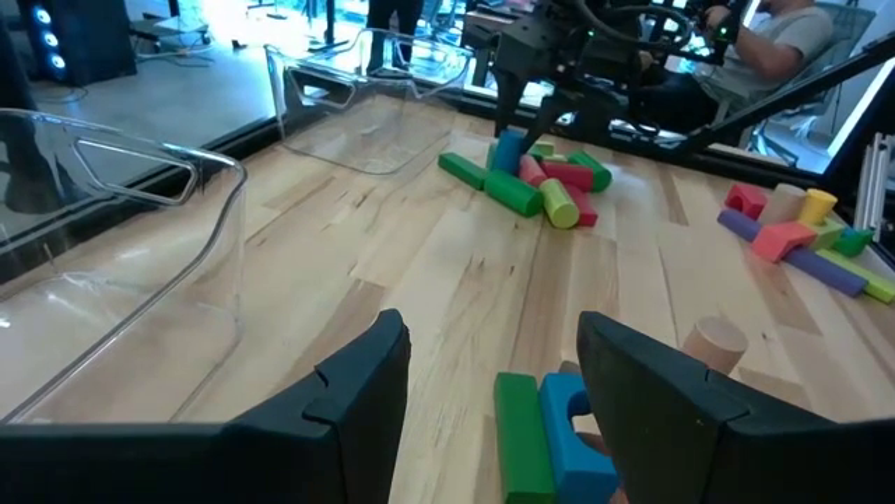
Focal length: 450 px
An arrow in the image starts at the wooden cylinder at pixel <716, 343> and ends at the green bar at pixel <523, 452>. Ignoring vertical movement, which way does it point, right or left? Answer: Left
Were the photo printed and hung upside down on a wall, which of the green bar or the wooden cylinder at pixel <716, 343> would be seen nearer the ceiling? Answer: The green bar
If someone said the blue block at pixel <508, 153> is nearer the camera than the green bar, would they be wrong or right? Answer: Wrong
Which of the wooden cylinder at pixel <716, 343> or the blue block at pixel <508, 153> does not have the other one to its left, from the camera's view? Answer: The blue block
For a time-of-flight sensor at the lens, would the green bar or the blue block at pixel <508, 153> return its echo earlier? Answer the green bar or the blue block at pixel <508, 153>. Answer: The green bar
